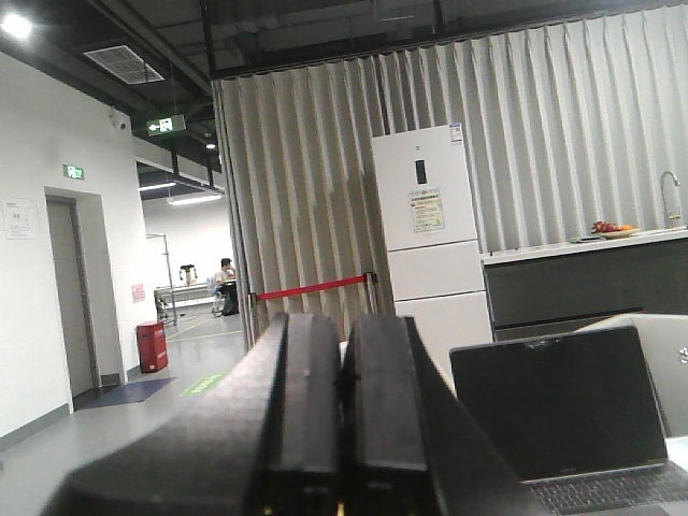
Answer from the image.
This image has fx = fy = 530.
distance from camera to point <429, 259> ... 3420 millimeters
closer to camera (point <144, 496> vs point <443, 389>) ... point <144, 496>
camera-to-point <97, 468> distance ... 68 millimeters
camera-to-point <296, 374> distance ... 92 millimeters
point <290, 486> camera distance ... 73 millimeters
